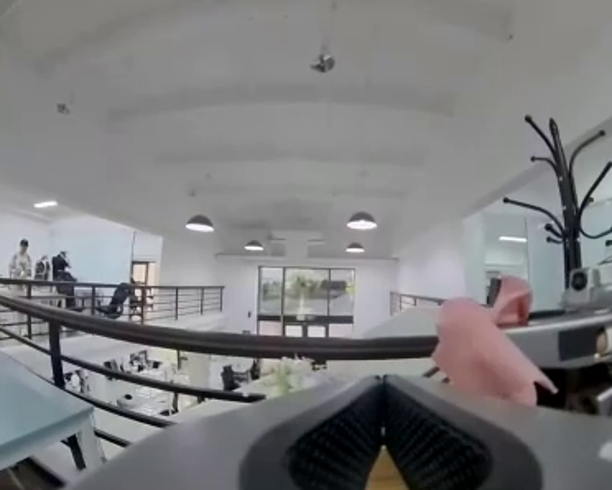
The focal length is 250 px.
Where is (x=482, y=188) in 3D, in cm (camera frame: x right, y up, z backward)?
(186.0, 65.1, -219.4)

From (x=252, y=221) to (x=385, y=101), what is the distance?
5102 millimetres

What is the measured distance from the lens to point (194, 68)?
278.6 cm

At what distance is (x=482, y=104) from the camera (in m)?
2.118

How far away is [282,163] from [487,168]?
12.217ft

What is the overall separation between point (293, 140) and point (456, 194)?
111.78 inches

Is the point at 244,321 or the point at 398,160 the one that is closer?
the point at 398,160

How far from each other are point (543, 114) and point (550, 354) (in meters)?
2.273

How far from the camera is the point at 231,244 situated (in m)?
7.868

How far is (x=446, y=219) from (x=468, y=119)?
146.4cm

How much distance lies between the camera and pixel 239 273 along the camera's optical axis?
8.004 meters

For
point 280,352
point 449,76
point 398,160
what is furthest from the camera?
point 398,160

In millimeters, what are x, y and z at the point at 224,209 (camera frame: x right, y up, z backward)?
(-2272, 975, -7055)

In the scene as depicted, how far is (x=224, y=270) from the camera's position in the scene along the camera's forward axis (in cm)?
801.9

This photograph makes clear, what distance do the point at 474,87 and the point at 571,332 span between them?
344.9 cm

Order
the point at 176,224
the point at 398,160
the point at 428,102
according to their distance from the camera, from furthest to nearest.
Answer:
the point at 176,224 > the point at 398,160 > the point at 428,102

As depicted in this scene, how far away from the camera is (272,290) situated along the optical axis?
25.508 ft

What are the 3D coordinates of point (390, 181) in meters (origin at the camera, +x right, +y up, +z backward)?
(1.762, 1.387, -5.020)

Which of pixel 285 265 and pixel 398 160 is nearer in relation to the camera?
pixel 398 160

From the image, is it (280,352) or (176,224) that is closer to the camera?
(280,352)

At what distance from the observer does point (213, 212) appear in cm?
721.3

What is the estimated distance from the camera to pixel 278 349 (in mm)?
843

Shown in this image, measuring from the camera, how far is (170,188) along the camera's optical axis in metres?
5.660
